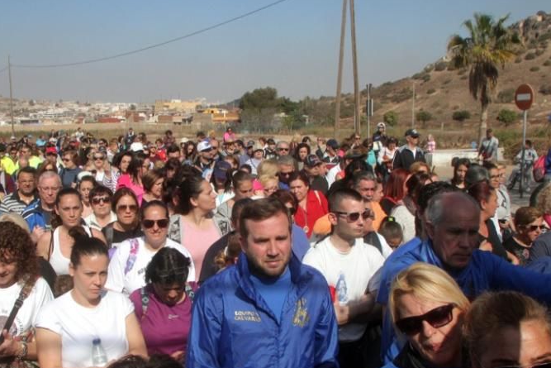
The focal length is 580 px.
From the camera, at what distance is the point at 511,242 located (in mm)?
5259

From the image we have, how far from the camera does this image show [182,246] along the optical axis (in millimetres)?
4901

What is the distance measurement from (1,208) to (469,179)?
18.0 ft

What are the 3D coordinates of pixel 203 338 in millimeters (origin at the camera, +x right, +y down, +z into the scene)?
(-366, 788, 2885)

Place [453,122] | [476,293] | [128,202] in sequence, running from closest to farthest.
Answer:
[476,293], [128,202], [453,122]

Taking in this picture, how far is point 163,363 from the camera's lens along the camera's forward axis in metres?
1.97

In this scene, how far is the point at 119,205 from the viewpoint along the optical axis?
5.53 meters

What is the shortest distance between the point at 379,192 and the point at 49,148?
574 inches

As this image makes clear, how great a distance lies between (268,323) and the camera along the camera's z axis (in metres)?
2.84

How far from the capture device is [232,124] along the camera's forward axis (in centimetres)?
4390

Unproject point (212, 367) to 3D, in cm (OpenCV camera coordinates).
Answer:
(-32, 93, 287)

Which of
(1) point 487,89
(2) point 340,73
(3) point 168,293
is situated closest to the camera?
(3) point 168,293

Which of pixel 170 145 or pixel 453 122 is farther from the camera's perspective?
pixel 453 122

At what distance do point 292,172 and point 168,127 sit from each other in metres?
44.1

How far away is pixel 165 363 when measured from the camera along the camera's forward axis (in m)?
1.98

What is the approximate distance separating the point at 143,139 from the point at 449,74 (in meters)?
69.6

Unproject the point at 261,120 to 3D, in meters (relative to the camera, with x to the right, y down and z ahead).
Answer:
(-1.08, -4.67, 43.07)

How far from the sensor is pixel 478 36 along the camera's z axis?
100 ft

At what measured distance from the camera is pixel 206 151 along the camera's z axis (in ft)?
42.9

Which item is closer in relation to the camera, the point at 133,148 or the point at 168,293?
the point at 168,293

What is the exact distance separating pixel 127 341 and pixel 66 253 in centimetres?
210

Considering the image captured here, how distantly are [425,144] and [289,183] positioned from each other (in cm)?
2868

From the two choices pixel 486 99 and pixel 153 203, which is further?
pixel 486 99
